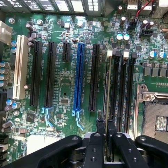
| depth to the surface at (31,93) | 7.5 inches |
| range to the ram at (107,91) | 7.3 inches |
| which nearer the surface at (17,128) or the white latch at (110,53) | the white latch at (110,53) |
